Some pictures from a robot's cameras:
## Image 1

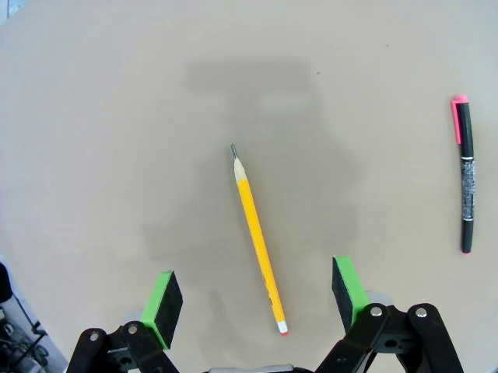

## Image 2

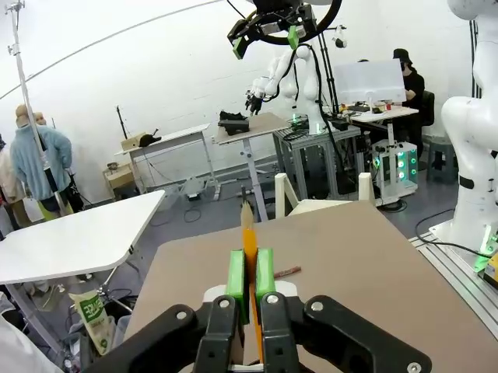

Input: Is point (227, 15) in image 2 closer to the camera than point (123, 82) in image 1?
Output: No.
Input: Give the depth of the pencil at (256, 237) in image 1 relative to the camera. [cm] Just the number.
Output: 19.4
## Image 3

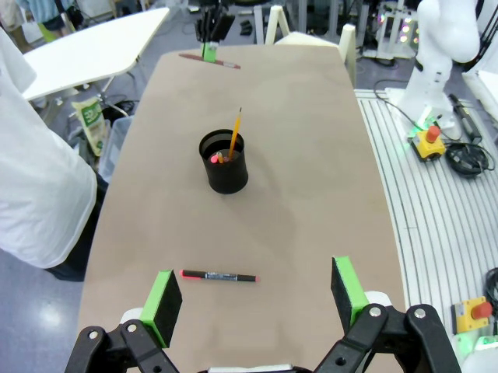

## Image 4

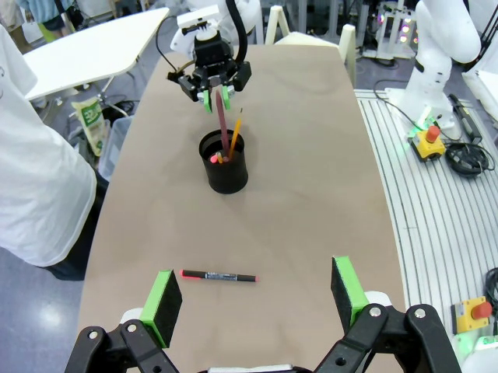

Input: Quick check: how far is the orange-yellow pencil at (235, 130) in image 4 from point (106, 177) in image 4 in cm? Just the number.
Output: 142.2
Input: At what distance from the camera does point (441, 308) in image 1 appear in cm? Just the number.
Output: 21.7
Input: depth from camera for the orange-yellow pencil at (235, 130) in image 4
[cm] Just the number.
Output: 48.3
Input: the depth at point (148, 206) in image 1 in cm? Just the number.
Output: 20.0
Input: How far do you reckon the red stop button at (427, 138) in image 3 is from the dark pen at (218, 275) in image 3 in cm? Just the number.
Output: 67.9
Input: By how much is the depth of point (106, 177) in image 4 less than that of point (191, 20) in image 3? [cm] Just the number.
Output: 137.3
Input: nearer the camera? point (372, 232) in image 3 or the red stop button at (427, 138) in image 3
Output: point (372, 232) in image 3
